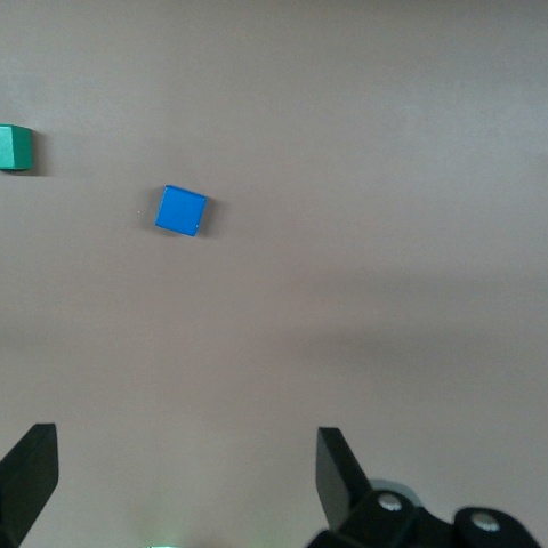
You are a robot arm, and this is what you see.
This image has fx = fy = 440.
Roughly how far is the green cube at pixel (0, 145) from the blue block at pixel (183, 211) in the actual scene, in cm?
22.0 cm

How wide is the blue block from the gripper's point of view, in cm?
5.7 cm

